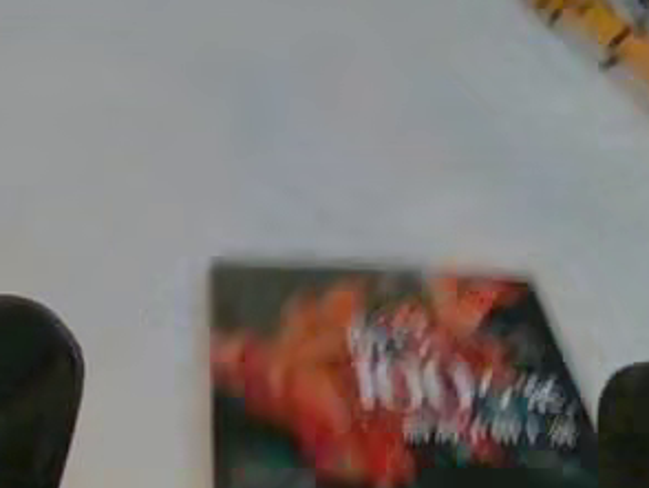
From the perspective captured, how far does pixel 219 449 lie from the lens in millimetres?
284

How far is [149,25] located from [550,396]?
31.9 centimetres

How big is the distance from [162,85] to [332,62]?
0.107 meters

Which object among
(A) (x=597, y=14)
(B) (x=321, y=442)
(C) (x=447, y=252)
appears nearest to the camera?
(B) (x=321, y=442)

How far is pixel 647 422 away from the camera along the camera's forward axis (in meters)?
0.097

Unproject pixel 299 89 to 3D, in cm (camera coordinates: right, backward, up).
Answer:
(-1.4, -49.6, 8.3)

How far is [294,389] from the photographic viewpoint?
1.017 feet

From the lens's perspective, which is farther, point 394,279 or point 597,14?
point 597,14

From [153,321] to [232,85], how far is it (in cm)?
19.4

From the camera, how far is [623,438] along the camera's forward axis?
10.1 centimetres

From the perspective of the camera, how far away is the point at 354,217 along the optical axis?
409 mm

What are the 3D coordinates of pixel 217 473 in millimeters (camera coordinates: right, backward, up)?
(-33, -276, -72)

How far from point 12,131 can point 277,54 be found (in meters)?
0.173

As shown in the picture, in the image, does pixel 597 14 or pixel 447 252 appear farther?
pixel 597 14

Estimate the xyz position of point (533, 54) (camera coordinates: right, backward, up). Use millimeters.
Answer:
(131, -590, 119)

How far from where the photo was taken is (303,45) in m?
0.538

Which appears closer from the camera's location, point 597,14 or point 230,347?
point 230,347

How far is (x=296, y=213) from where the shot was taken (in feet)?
1.325

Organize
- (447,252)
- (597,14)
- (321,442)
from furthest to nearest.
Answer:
1. (597,14)
2. (447,252)
3. (321,442)

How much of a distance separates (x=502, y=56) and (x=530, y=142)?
9.9cm

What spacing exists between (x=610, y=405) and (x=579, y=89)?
0.485 metres

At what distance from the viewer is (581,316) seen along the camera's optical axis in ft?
1.266

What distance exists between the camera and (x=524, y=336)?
13.98 inches
